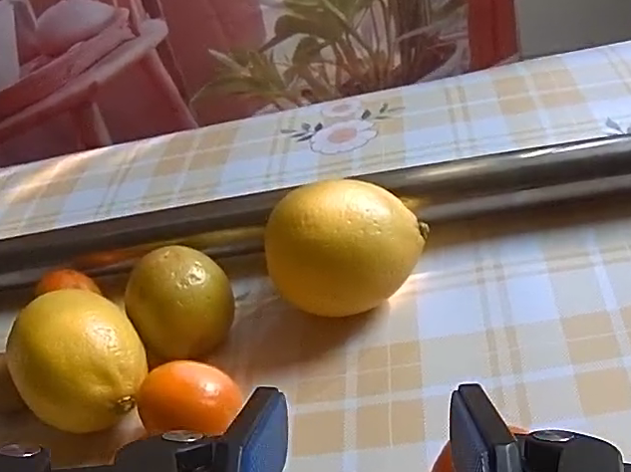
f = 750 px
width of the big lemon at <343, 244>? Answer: 5.9 centimetres
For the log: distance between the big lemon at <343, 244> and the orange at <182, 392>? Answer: 8.2 centimetres
